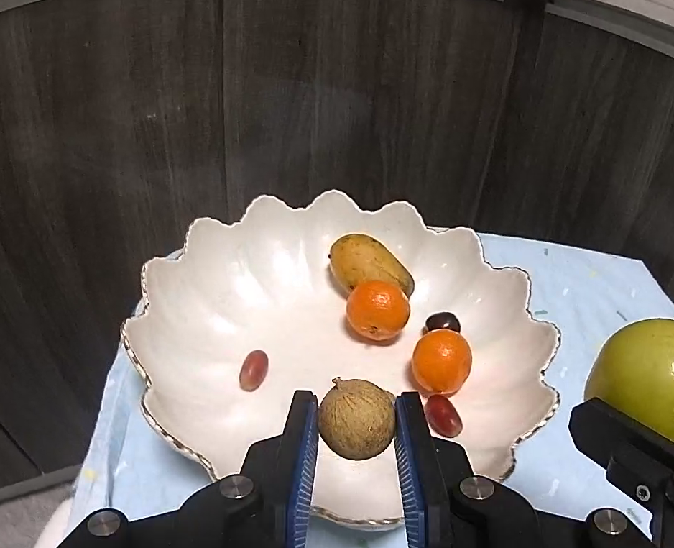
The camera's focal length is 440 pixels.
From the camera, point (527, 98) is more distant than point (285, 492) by 50.6 cm.
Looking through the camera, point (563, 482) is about 25.1 cm away.
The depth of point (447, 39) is 50.7 cm.
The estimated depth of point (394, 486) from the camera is 23.7 cm.
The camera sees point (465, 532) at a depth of 6.8 cm.
